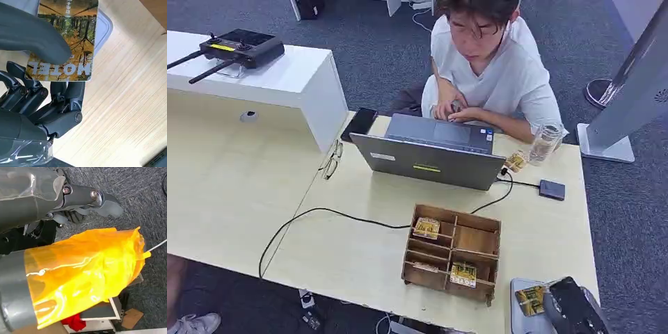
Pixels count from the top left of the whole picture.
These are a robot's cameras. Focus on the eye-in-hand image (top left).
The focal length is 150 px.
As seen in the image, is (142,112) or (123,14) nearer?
(123,14)

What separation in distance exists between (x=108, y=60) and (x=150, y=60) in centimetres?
6.9

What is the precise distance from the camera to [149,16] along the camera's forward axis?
212 millimetres

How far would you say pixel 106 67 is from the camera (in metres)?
0.221

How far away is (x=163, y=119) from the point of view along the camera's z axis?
0.299 m

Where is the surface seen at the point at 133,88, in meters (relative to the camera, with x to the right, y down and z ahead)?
(0.079, 0.008, 0.251)

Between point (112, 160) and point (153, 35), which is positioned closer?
point (153, 35)

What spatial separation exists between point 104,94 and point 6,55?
151mm

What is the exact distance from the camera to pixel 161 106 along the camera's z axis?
0.932ft

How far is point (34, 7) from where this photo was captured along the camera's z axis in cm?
16.1

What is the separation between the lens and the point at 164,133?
31.4cm

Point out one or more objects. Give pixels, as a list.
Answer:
- yellow forest-print hotel card (66, 38)

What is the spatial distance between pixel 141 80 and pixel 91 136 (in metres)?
0.125

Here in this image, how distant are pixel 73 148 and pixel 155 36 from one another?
0.725 feet

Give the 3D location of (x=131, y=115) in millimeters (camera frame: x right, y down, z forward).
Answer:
(83, 56, 272)

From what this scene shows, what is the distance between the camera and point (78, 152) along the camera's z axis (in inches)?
10.62

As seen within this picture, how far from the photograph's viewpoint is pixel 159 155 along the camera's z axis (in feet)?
1.058
